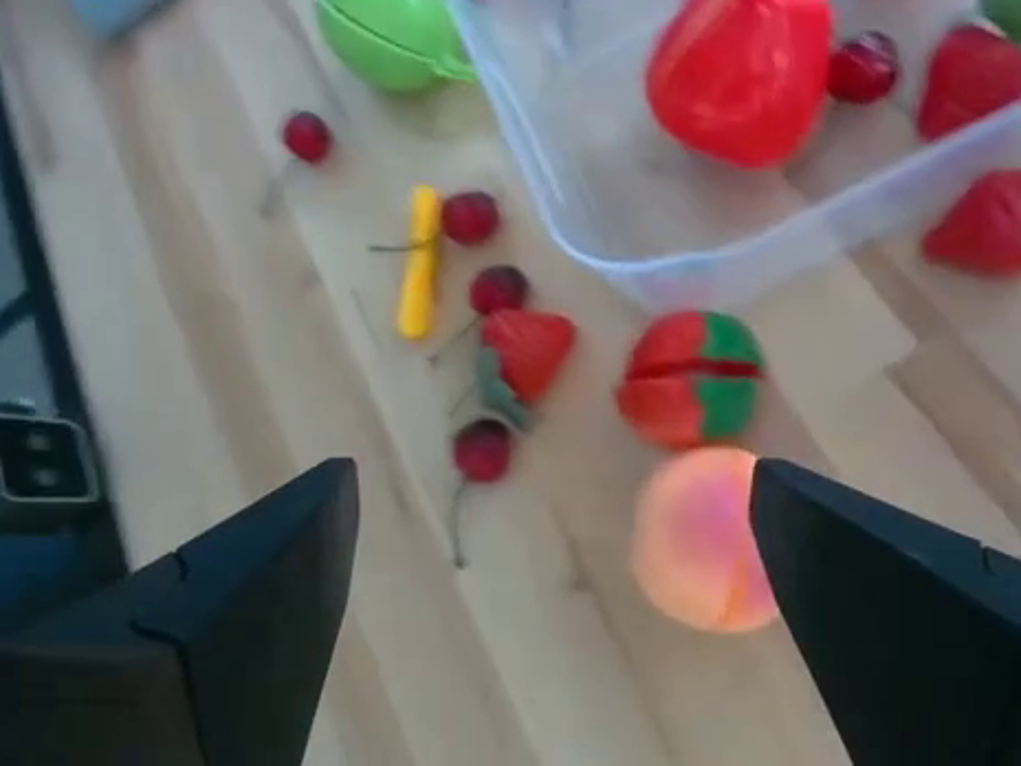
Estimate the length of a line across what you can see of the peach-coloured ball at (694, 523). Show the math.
Physical size ≈ 5.0 cm
Endpoints: (685, 454), (710, 631)
Size in the image = √((710 − 685)² + (631 − 454)²) = 179 px
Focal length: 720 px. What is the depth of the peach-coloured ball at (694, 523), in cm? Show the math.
Distance = focal length × physical size ÷ size in the image = 720 × 5.0 ÷ 179 = 20.1 cm
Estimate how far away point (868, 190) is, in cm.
24.3
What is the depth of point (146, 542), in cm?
32.1
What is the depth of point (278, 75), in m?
0.358
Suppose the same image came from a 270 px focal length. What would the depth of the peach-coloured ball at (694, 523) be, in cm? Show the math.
Distance = focal length × physical size ÷ size in the image = 270 × 5.0 ÷ 179 = 7.5 cm
